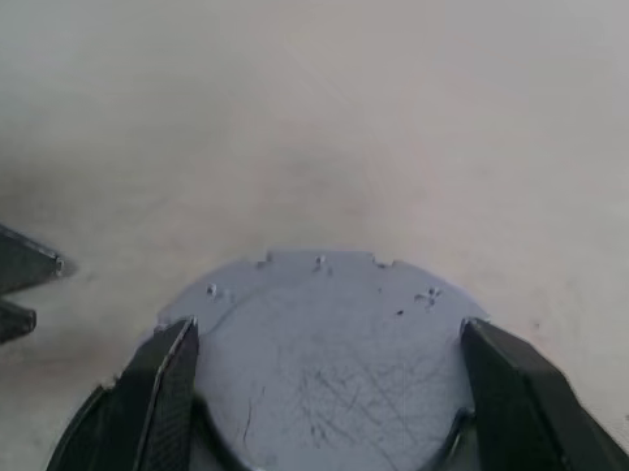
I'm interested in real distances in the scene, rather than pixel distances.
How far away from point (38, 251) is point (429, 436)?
0.148 metres

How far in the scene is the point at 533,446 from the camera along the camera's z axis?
0.074m

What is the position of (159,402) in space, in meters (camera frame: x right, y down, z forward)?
(-0.023, 0.025, 0.075)

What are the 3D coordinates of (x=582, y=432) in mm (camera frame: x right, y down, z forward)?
(36, 27, 70)

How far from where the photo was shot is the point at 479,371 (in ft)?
0.317

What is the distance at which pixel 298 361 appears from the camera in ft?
0.335

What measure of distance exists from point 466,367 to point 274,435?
0.133 ft

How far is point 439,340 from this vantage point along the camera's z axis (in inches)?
4.26

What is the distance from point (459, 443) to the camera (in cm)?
9.4

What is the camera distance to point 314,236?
193 millimetres

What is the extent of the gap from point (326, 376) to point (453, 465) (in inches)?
1.08

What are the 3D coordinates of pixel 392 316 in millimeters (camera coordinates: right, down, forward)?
(17, 18, 112)

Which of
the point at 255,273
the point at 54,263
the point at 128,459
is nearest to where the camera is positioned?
the point at 128,459

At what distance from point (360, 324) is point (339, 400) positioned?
1.9cm

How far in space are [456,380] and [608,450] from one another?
0.034 metres

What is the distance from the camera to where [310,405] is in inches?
3.72

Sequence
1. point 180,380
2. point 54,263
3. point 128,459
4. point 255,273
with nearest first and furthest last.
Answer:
point 128,459 → point 180,380 → point 255,273 → point 54,263

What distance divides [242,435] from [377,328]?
3.6cm

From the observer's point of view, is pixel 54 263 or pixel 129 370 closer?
pixel 129 370

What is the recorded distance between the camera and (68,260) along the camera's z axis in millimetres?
183

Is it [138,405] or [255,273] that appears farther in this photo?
[255,273]

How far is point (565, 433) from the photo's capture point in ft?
0.230
